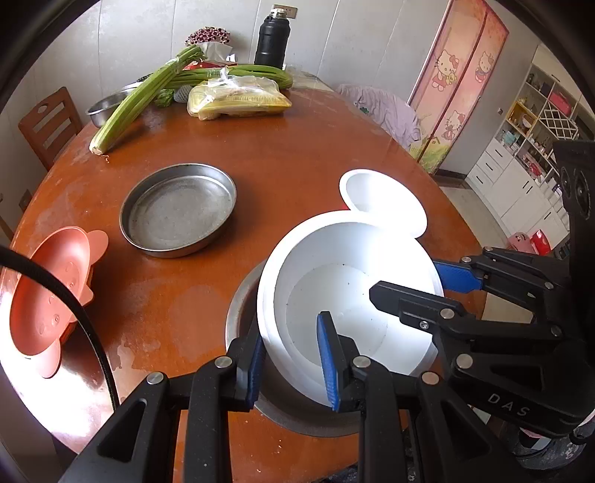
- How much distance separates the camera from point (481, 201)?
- 2159 mm
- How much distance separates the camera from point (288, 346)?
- 101 mm
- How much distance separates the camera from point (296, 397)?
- 120 mm
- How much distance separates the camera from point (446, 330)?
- 78 mm
